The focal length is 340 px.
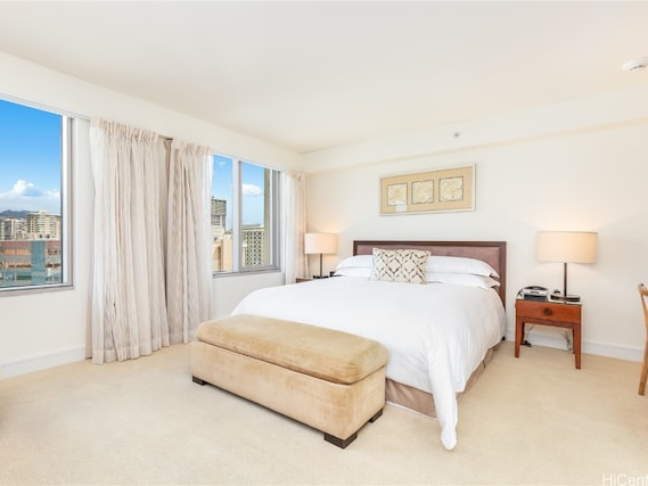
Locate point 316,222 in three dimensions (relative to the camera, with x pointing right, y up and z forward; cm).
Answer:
(-13, 33, 548)

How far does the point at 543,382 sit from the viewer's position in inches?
102

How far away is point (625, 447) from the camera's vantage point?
1.76 metres

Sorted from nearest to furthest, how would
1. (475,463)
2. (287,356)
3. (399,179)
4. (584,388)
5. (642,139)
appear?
(475,463), (287,356), (584,388), (642,139), (399,179)

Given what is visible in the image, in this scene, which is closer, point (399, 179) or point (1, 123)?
point (1, 123)

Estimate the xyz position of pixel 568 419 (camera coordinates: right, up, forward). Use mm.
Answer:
(1521, -1096, 2054)

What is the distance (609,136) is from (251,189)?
13.8ft

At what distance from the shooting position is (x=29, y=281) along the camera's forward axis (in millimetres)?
2955

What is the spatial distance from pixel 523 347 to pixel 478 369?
1.15 m

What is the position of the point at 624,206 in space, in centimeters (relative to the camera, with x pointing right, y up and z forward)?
(288, 35, 315)

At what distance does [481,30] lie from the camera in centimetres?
226

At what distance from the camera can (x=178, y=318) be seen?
3.67 meters

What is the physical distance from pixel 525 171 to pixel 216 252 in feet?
12.5

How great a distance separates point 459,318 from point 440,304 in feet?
0.53

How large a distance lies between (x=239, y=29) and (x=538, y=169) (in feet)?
10.6

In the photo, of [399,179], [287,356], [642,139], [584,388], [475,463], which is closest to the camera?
[475,463]

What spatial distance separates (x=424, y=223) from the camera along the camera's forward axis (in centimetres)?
437

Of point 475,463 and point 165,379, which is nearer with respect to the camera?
point 475,463

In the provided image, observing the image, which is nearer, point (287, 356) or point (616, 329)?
point (287, 356)

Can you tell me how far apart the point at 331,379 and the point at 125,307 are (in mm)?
2335

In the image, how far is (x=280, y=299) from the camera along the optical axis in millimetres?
2774

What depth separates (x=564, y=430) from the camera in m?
1.93

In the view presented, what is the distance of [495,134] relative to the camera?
12.2 feet
